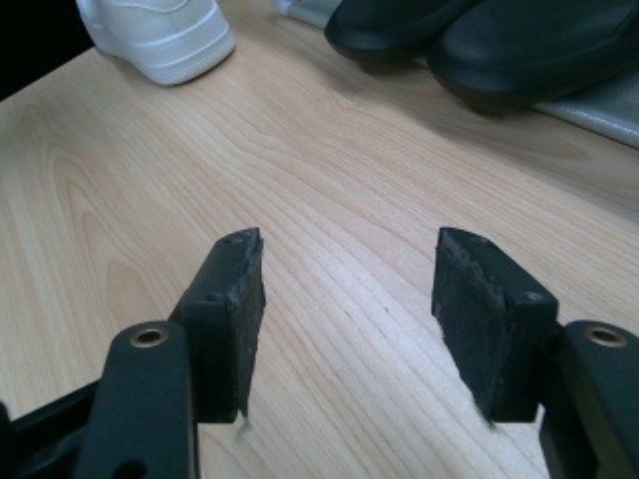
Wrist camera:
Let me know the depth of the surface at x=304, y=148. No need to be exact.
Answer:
28cm
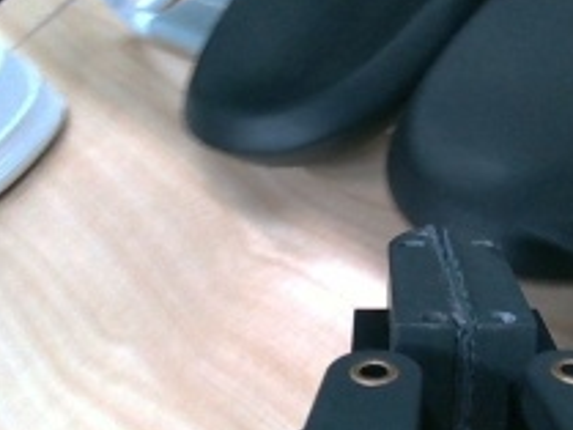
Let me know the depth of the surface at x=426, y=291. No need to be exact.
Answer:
8cm
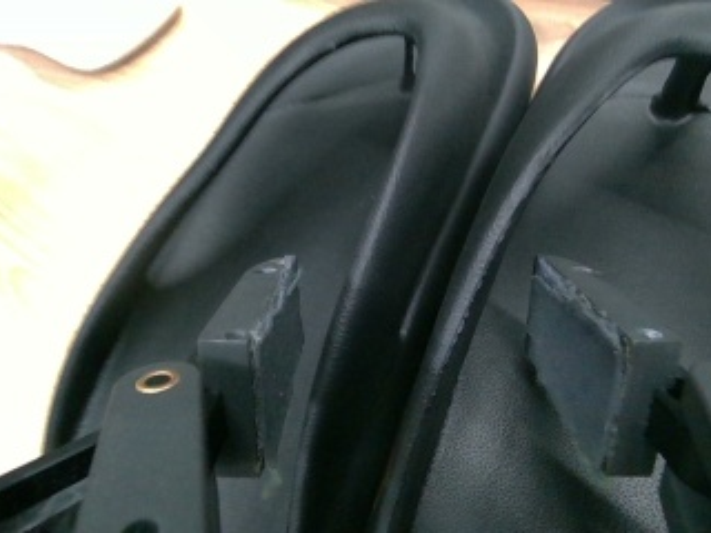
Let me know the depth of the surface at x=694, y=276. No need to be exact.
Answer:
12cm
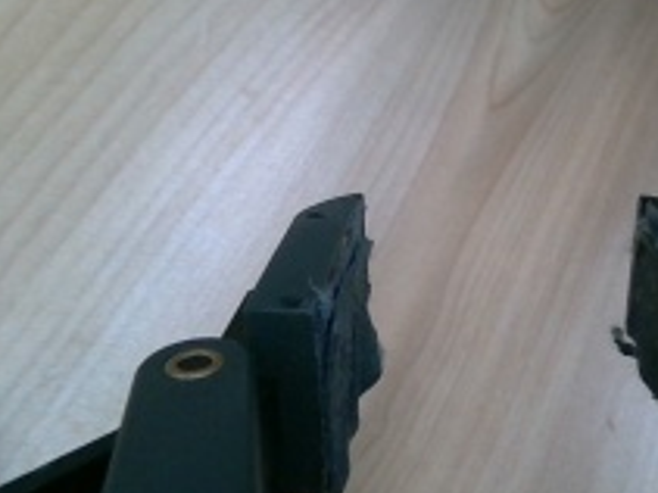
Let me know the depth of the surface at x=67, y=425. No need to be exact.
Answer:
15cm
